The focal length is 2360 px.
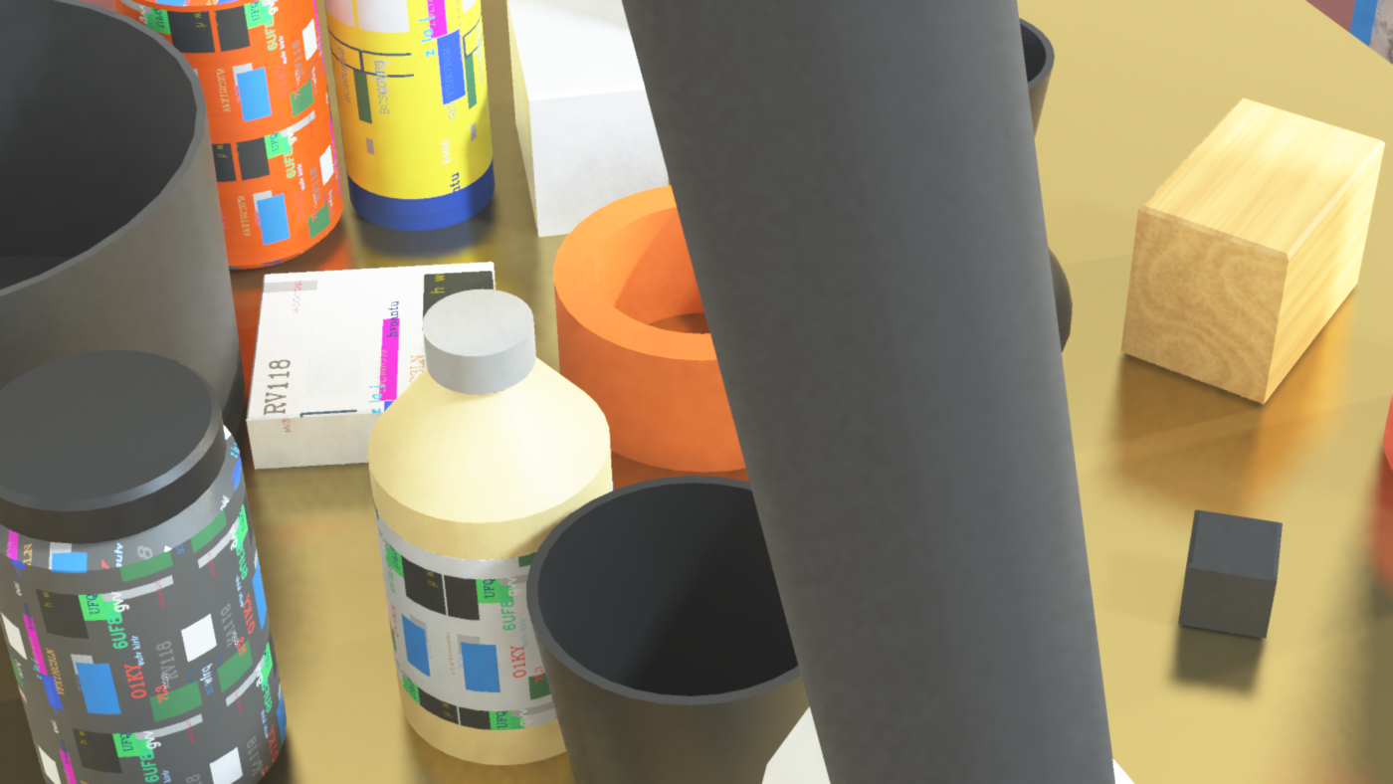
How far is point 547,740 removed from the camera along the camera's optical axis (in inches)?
27.34

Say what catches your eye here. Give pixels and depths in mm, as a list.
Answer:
- block (1250, 248): 788 mm
- bottle (479, 523): 637 mm

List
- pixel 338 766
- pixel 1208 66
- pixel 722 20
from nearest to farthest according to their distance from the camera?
pixel 722 20 < pixel 338 766 < pixel 1208 66

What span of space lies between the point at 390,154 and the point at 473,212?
4.4cm

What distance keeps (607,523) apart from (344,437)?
0.596 ft

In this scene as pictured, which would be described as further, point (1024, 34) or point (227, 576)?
point (1024, 34)

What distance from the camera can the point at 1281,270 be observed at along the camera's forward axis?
2.579ft

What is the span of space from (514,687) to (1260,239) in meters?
0.298

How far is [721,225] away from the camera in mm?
344

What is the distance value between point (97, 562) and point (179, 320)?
16.0 cm

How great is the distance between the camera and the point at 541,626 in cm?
60.3

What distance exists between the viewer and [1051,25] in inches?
40.47

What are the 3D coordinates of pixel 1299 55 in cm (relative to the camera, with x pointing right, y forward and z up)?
(25.7, 100.5, 14.4)

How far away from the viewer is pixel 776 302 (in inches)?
13.79

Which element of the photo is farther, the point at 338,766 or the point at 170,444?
the point at 338,766

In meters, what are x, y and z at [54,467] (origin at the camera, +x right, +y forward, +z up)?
(-0.166, 0.611, -0.019)

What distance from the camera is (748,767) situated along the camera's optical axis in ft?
1.983

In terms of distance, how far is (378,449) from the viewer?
655 millimetres
